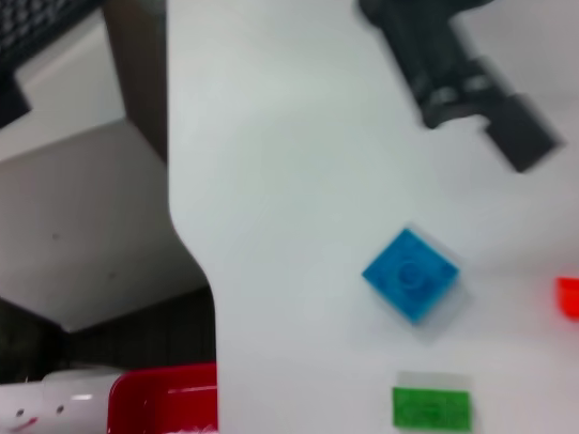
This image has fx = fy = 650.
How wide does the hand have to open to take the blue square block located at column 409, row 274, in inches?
Looks like 1.3 in.
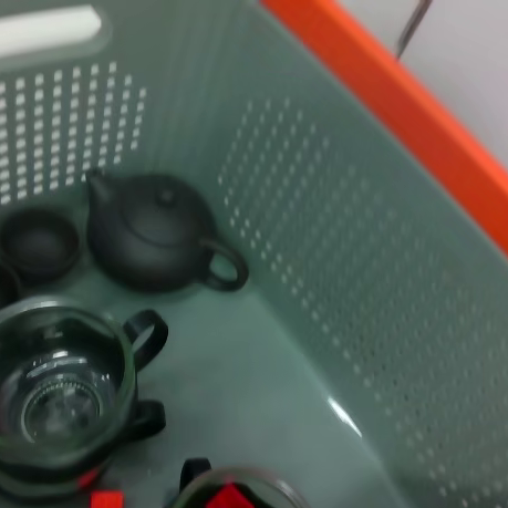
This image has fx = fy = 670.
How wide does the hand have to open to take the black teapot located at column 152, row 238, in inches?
Looks like 3.0 in.
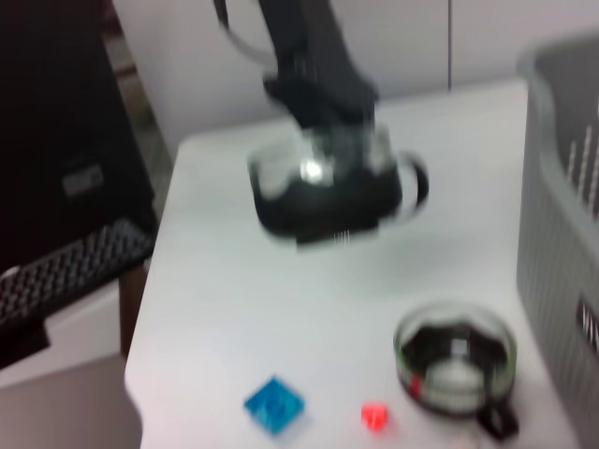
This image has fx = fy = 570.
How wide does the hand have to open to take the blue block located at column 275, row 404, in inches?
Looks like 1.3 in.
